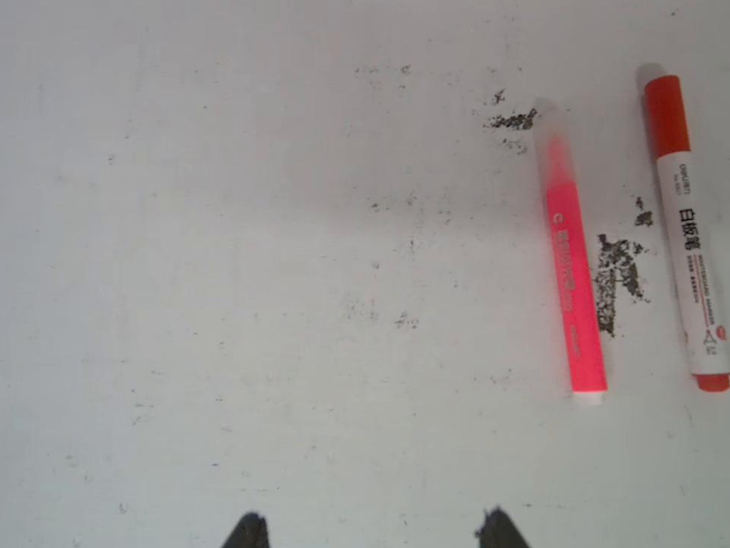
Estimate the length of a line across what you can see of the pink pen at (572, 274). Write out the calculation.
Physical size ~ 13.6 cm
Endpoints: (546, 105), (591, 394)
Apparent size = sqrt((591 - 546)**2 + (394 - 105)**2) = 292 px
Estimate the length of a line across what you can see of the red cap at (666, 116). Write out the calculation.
Physical size ~ 3.7 cm
Endpoints: (660, 78), (672, 152)
Apparent size = sqrt((672 - 660)**2 + (152 - 78)**2) = 75 px
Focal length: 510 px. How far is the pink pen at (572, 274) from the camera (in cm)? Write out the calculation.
Depth = focal length * physical size / apparent size = 510 * 13.6 / 292 = 23.8 cm
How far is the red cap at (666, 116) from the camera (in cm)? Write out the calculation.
Depth = focal length * physical size / apparent size = 510 * 3.7 / 75 = 25.2 cm
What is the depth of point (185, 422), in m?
0.241
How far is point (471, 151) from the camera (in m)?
0.266
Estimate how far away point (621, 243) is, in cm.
25.6
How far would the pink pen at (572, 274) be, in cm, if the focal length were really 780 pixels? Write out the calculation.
Depth = focal length * physical size / apparent size = 780 * 13.6 / 292 = 36.3 cm
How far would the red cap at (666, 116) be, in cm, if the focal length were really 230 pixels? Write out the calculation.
Depth = focal length * physical size / apparent size = 230 * 3.7 / 75 = 11.3 cm
